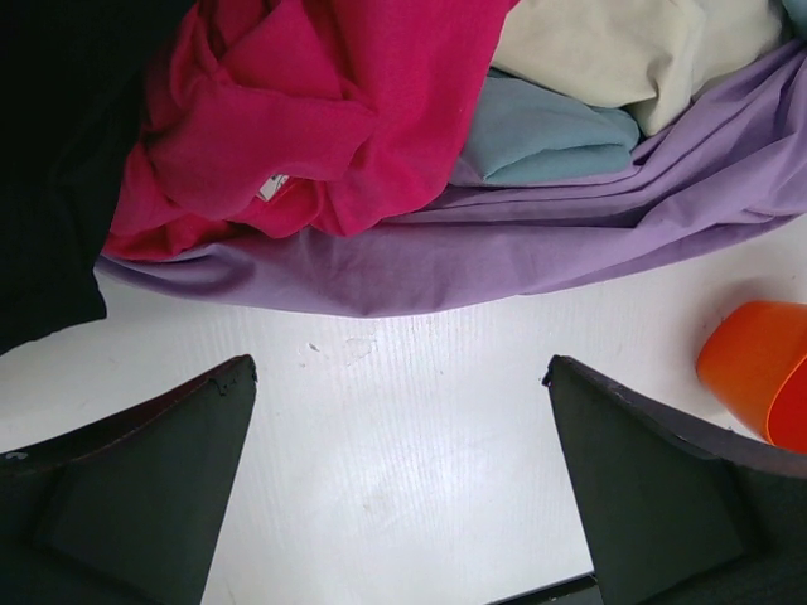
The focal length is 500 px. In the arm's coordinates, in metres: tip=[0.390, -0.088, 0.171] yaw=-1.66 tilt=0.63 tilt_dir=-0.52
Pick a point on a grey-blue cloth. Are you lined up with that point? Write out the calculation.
Grey-blue cloth: at (534, 135)
Going straight down, the gripper lands at: (340, 279)
Offset right in the picture ≈ 0.071 m
Offset up in the picture ≈ 0.068 m
Picture right, in the arm's axes = (cos(yaw), sin(yaw)) = (cos(-1.66), sin(-1.66)) = (-0.089, -0.996)
Picture up, in the arm's axes = (-sin(yaw), cos(yaw)) = (0.996, -0.089)
Move = offset right × picture right + offset up × picture up = 0.071 × (-0.089, -0.996) + 0.068 × (0.996, -0.089) = (0.061, -0.077) m
New position = tip + move = (0.390, -0.088) + (0.061, -0.077) = (0.451, -0.165) m
Length of the move = √(0.061² + (-0.077)²) = 0.098 m
Lined up (within 0.02 m)? 0.098 ≥ 0.02, so no
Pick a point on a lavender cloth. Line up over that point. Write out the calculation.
Lavender cloth: at (715, 182)
Going straight down, the gripper lands at: (340, 279)
Offset right in the picture ≈ 0.202 m
Offset up in the picture ≈ 0.045 m
Picture right, in the arm's axes = (cos(yaw), sin(yaw)) = (cos(-1.66), sin(-1.66)) = (-0.089, -0.996)
Picture up, in the arm's axes = (-sin(yaw), cos(yaw)) = (0.996, -0.089)
Move = offset right × picture right + offset up × picture up = 0.202 × (-0.089, -0.996) + 0.045 × (0.996, -0.089) = (0.027, -0.205) m
New position = tip + move = (0.390, -0.088) + (0.027, -0.205) = (0.417, -0.293) m
Length of the move = √(0.027² + (-0.205)²) = 0.207 m
Already lined up (within 0.02 m)? 0.207 ≥ 0.02, so no
